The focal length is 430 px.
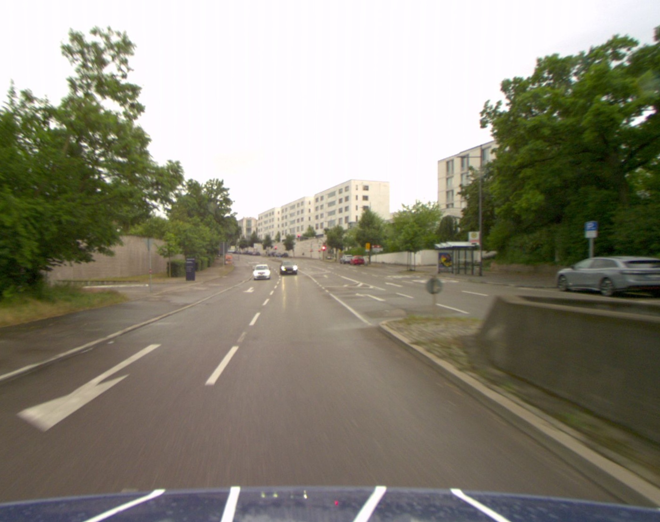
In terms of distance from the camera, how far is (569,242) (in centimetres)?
3381

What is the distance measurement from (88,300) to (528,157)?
29909 millimetres

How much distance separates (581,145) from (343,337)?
2942 centimetres

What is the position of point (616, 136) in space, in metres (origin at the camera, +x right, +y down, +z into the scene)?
(20.35, -9.17, 37.90)

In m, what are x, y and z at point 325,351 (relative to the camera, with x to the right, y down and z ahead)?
(-0.20, 1.81, 8.65)

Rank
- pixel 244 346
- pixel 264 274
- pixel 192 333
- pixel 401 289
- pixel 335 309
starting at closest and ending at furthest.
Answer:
pixel 244 346
pixel 192 333
pixel 335 309
pixel 401 289
pixel 264 274

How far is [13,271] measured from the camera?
38.9 feet

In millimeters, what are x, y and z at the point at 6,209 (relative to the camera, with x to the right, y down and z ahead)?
(-8762, -1410, 10077)

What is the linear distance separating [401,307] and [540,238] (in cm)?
2658

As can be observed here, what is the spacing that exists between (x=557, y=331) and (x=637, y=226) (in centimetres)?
2709

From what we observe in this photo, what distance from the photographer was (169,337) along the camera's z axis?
10190mm

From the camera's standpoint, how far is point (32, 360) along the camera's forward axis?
7.01 meters

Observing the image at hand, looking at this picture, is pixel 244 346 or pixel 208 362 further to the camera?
pixel 244 346

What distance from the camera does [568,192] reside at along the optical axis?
141 ft

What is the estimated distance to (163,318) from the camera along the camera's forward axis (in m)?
13.8

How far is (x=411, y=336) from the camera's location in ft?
31.4

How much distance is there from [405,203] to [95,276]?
167 feet

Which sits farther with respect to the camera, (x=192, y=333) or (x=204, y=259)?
(x=204, y=259)

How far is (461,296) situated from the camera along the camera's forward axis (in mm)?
21973

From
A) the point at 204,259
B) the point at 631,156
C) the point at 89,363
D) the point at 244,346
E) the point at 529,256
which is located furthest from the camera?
the point at 204,259

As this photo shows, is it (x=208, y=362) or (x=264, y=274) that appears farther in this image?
(x=264, y=274)

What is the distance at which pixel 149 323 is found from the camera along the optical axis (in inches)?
491

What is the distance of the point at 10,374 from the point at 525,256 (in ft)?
133
